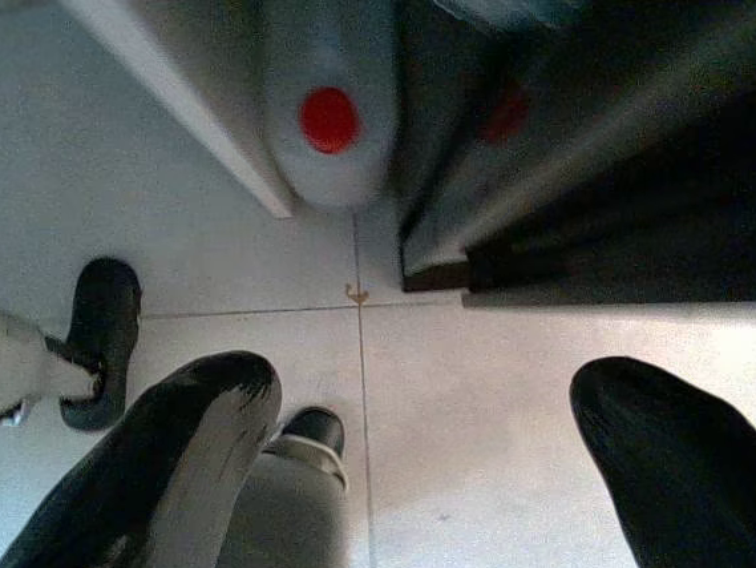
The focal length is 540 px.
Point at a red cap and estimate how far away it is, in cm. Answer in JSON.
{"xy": [328, 120], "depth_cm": 40.1}
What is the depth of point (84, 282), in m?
0.592
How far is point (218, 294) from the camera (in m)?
0.623
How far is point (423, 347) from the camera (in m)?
0.610
